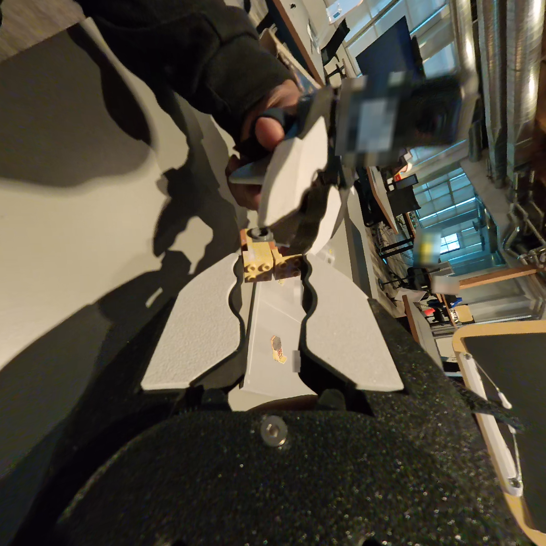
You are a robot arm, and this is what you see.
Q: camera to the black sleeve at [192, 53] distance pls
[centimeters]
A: about 20.8 cm
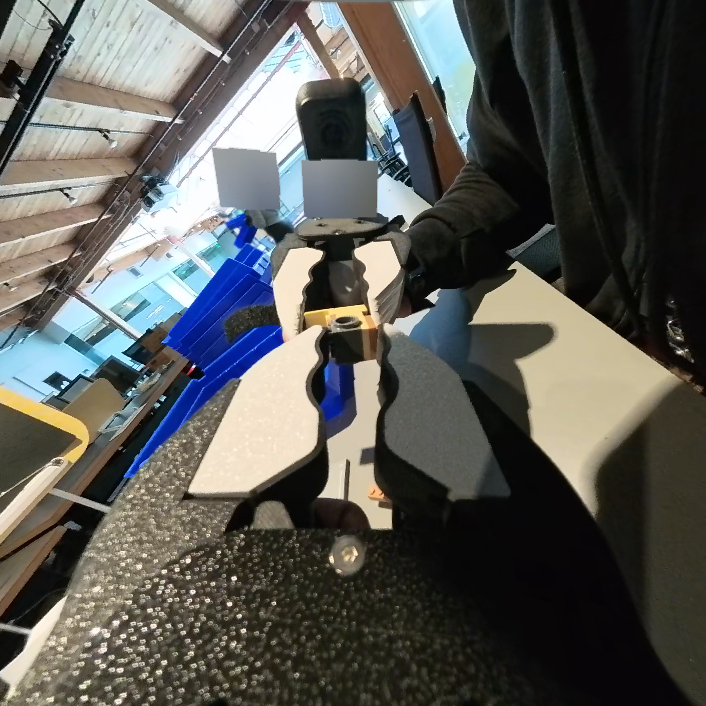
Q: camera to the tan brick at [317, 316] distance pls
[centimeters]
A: about 15.4 cm
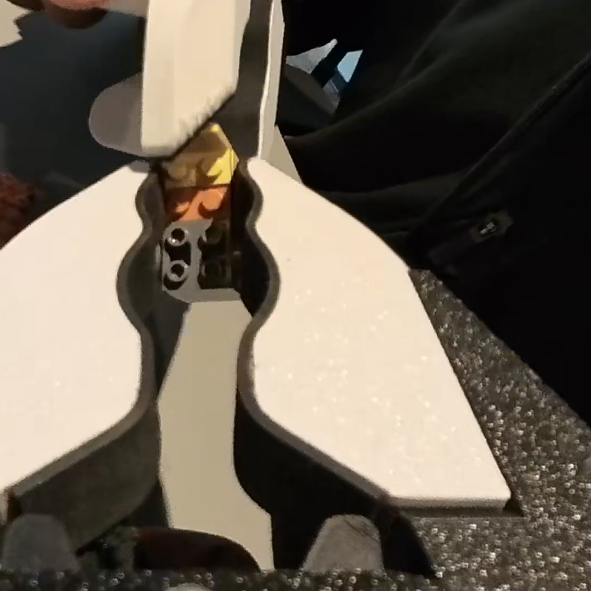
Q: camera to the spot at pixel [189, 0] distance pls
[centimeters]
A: about 10.8 cm
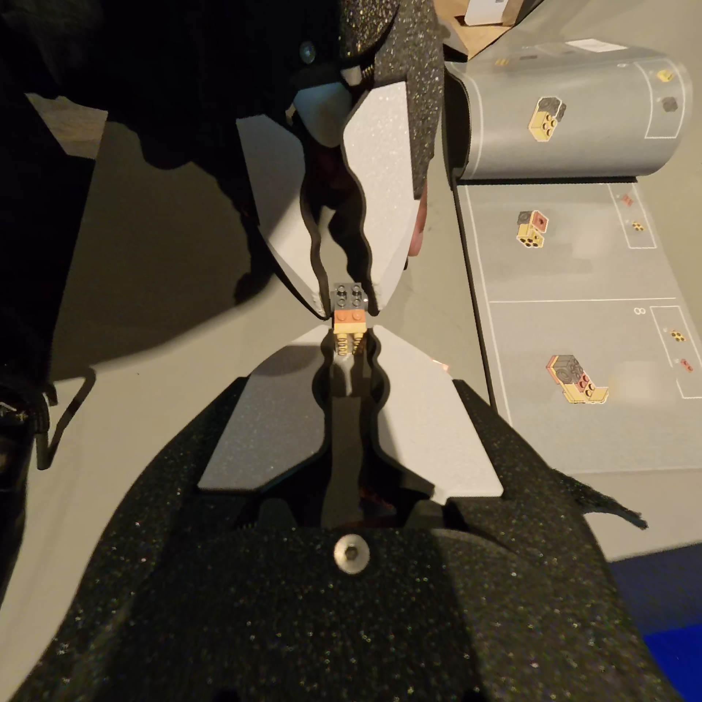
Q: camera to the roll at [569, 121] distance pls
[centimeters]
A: about 17.4 cm
